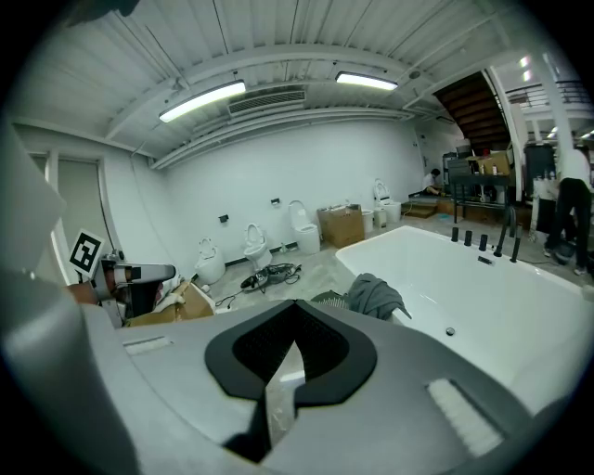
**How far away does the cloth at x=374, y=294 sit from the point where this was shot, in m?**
0.495 m

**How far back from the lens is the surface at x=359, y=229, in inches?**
91.0 in

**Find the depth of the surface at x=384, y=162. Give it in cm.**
294.8 cm

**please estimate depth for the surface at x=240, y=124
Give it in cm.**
197.8 cm

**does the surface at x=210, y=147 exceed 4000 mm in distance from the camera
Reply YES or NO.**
NO

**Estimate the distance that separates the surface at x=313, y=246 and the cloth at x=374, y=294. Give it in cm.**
190.4 cm

